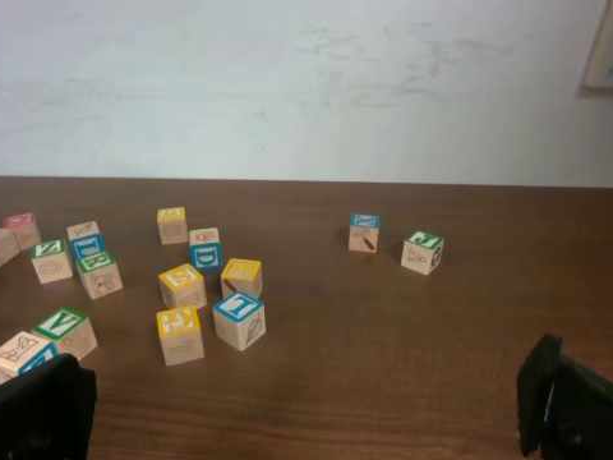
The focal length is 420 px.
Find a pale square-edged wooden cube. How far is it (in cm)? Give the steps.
Location: (181, 281)
Edges: (160, 285), (204, 285)
Span in the image = 204 - 160 = 44 px
Physical span ≈ 3.8 cm
Distance = focal length * physical span / span in the image = 420 * 3.8 / 44 = 36.3 cm
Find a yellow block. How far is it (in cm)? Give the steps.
Location: (179, 323)
Edges: (158, 325), (197, 317)
Span in the image = sqrt((197 - 158)^2 + (325 - 317)^2) = 40 px
Physical span ≈ 3.0 cm
Distance = focal length * physical span / span in the image = 420 * 3.0 / 40 = 31.5 cm
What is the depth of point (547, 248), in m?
0.46
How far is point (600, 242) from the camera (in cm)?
46.6
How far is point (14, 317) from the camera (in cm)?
37.1
